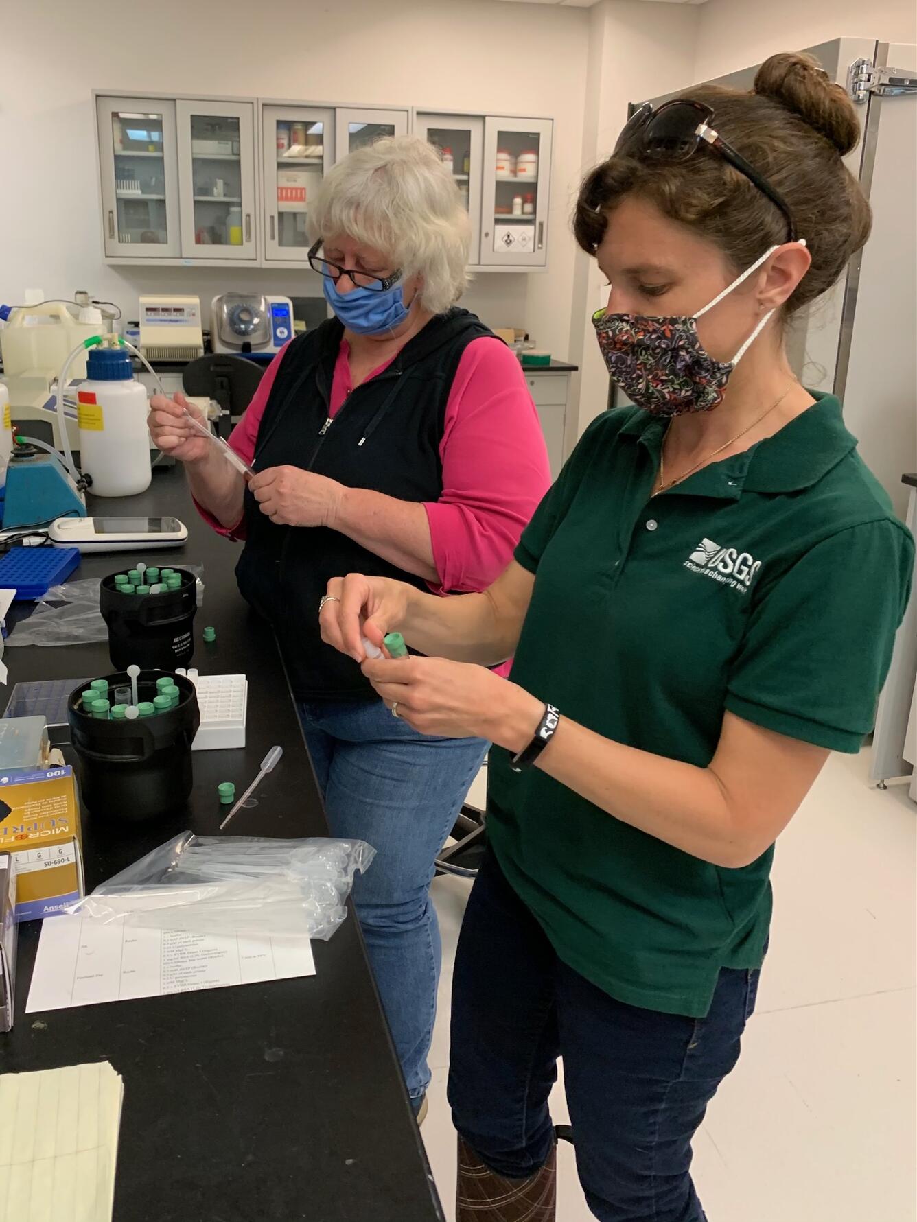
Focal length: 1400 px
Q: Depth estimate for the black-framed eyeglasses at (686, 139), please.
A: 43 inches.
Q: Depth estimate for the floral patterned face mask at (670, 357), please.
A: 45 inches.
Q: Depth estimate for the white plastic bottle at (112, 425), please.
A: 86 inches.
Q: Depth estimate for point (357, 1045), please.
A: 39 inches.
Q: Depth estimate for point (472, 377), please.
A: 62 inches.
Q: Depth estimate for point (219, 859), please.
A: 45 inches.
Q: Is point (841, 520) more distant from the camera than 88 inches?
A: nope
